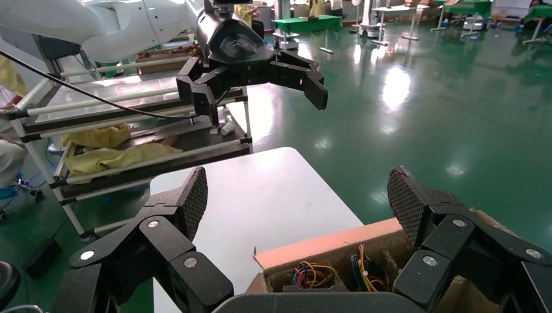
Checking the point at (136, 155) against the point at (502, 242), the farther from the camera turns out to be the point at (136, 155).
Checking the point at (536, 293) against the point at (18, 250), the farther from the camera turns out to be the point at (18, 250).
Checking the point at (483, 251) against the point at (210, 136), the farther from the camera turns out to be the point at (210, 136).
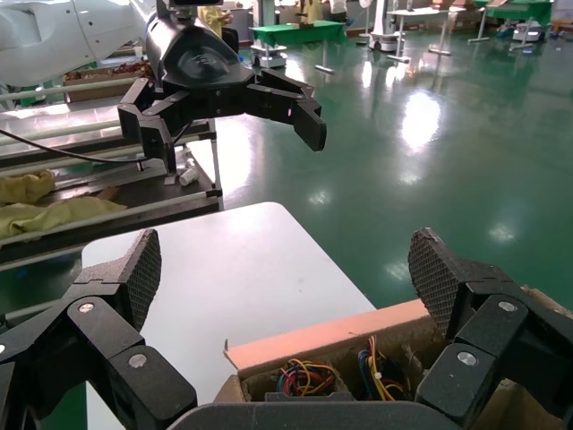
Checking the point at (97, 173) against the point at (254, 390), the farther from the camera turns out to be the point at (97, 173).
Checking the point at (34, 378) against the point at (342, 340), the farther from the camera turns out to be the point at (342, 340).
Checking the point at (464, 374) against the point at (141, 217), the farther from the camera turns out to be the point at (141, 217).
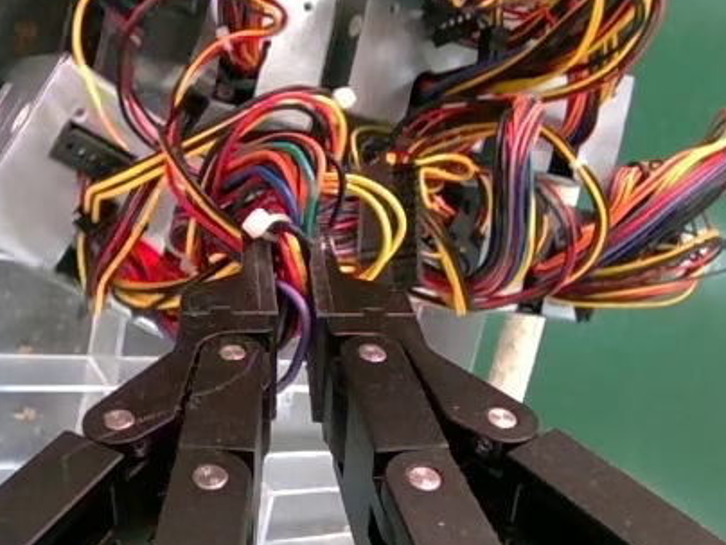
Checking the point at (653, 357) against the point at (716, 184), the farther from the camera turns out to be the point at (653, 357).
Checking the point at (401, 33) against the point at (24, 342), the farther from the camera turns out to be the point at (24, 342).
